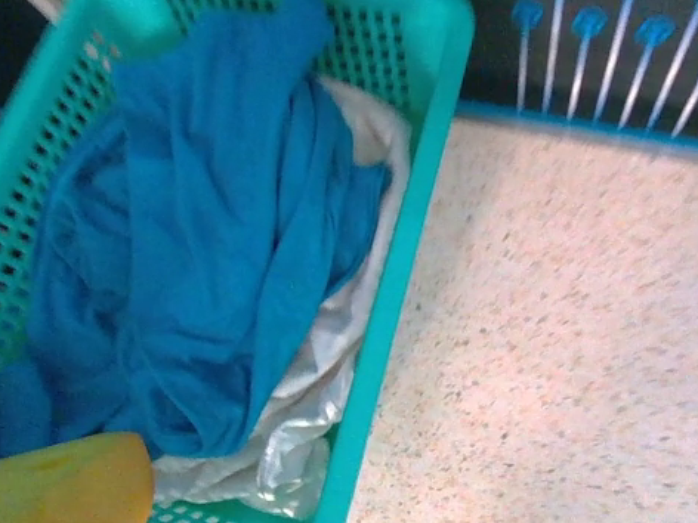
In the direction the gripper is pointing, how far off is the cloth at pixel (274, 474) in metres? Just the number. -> 0.153
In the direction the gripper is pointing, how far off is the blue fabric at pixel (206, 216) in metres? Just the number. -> 0.223
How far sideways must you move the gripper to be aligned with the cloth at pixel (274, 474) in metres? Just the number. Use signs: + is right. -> -0.085
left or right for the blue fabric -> left
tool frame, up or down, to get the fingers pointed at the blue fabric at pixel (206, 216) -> down
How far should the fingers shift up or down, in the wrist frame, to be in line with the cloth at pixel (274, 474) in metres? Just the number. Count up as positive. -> -0.173
